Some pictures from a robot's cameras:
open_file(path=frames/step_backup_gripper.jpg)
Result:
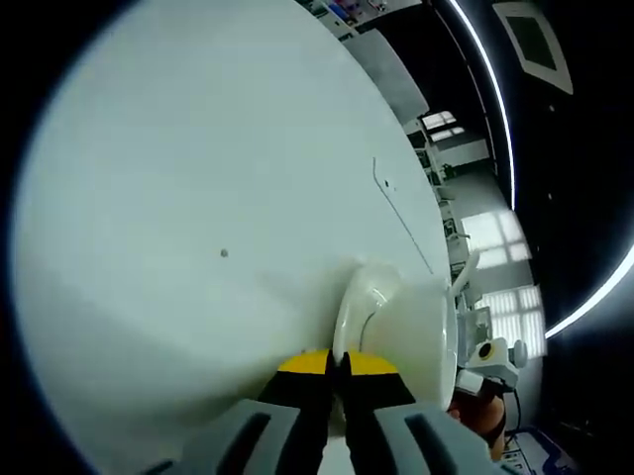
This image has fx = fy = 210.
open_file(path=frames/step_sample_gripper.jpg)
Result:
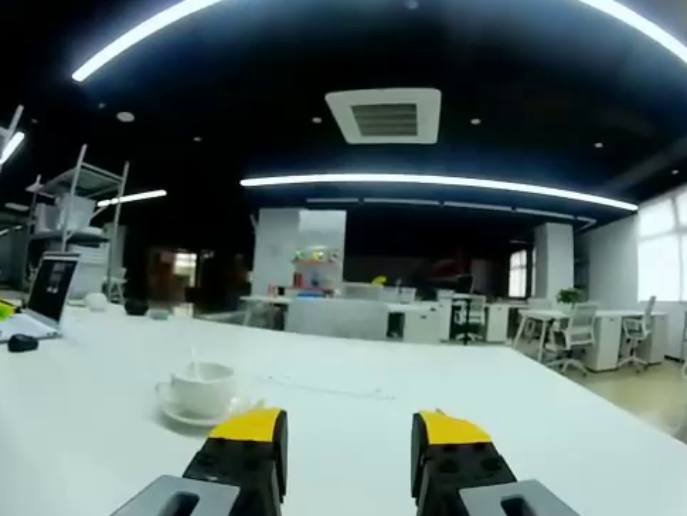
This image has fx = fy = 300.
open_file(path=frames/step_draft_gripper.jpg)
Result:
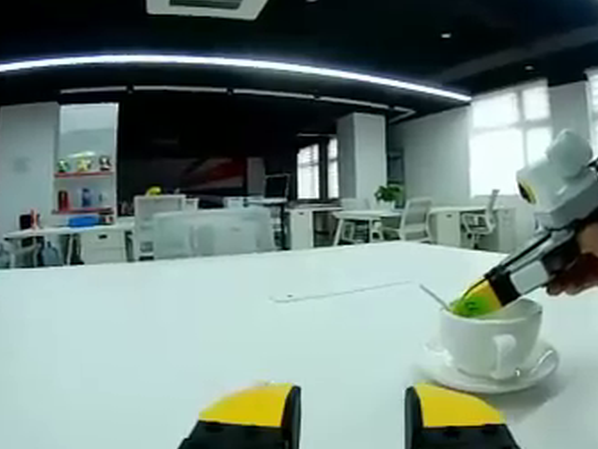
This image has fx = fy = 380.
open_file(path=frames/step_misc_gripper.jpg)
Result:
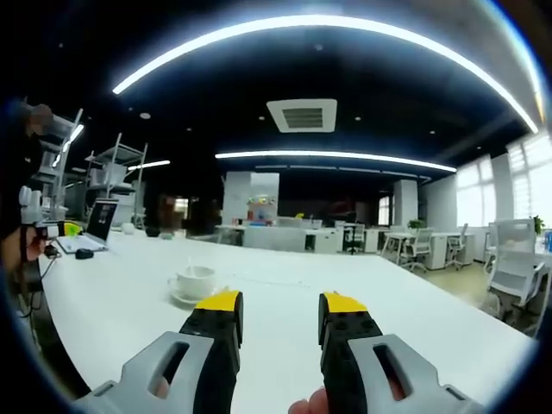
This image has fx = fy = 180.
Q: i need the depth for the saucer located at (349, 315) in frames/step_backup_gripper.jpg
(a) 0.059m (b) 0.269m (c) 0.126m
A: (c) 0.126m
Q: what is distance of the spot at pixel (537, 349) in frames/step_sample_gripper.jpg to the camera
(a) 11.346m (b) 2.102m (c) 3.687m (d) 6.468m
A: (c) 3.687m
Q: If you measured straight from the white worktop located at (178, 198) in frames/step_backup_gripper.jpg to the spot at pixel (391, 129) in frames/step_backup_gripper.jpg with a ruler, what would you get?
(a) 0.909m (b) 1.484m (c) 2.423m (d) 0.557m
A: (d) 0.557m
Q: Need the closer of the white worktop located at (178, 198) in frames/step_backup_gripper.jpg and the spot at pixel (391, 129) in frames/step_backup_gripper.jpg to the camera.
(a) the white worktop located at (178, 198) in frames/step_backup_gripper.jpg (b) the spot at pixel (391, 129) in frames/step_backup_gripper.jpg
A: (a) the white worktop located at (178, 198) in frames/step_backup_gripper.jpg
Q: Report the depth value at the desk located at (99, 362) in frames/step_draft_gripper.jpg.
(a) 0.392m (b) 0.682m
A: (a) 0.392m
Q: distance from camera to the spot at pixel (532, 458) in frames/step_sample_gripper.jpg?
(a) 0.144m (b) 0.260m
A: (b) 0.260m
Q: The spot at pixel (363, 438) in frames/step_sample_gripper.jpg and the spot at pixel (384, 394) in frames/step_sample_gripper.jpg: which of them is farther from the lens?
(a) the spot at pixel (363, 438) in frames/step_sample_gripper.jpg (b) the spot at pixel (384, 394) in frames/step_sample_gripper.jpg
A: (b) the spot at pixel (384, 394) in frames/step_sample_gripper.jpg
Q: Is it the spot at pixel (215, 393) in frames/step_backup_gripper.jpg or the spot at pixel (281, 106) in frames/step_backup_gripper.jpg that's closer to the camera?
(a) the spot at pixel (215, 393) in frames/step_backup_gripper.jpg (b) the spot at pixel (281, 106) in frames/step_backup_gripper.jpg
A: (a) the spot at pixel (215, 393) in frames/step_backup_gripper.jpg
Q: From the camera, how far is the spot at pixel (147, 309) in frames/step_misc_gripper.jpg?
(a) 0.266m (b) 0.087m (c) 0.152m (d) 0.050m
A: (a) 0.266m
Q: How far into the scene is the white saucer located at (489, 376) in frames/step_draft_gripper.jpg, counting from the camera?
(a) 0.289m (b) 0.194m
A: (a) 0.289m
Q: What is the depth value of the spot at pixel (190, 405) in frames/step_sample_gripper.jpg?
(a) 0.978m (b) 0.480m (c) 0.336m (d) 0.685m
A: (c) 0.336m
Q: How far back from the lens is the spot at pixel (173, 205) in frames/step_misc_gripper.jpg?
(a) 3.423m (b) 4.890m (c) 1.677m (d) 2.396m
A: (b) 4.890m
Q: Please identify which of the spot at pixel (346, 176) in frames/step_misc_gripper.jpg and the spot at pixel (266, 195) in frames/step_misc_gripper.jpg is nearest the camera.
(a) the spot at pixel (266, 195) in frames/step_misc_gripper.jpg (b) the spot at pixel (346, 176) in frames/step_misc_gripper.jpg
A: (a) the spot at pixel (266, 195) in frames/step_misc_gripper.jpg
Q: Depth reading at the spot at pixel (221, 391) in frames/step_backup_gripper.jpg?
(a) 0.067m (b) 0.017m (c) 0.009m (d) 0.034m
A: (a) 0.067m
